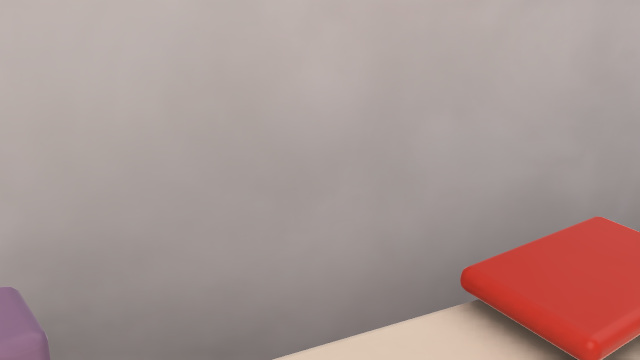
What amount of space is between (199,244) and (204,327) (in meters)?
0.14

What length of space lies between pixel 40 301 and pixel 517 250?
0.56m

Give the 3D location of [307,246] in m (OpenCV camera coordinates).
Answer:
(-0.019, 0.099, 0.870)

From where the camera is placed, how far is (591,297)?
0.54 m

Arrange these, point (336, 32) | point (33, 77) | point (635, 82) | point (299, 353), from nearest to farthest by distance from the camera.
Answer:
point (299, 353) → point (33, 77) → point (336, 32) → point (635, 82)

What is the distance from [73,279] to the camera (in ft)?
2.34

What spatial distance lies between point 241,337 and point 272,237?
0.542 feet

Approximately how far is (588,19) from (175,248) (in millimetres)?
766

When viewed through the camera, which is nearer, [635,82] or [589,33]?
[589,33]

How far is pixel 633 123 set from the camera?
115.1 cm

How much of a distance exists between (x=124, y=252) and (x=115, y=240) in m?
0.02

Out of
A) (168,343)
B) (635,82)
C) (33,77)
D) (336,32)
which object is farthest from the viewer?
(635,82)

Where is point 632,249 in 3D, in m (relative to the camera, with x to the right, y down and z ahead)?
(0.342, 0.076, 0.640)

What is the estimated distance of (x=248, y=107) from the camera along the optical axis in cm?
74.3

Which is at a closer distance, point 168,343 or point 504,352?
point 504,352

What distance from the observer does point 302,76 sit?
0.76 m

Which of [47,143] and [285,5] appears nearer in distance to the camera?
[47,143]

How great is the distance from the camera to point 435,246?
3.294ft

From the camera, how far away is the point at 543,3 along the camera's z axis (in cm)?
92.1

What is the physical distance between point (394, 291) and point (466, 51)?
0.41 meters

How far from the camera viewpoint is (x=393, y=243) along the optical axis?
953 millimetres

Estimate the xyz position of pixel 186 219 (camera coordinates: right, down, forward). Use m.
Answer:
(-0.173, 0.051, 0.758)

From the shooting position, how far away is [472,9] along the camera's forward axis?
2.815ft
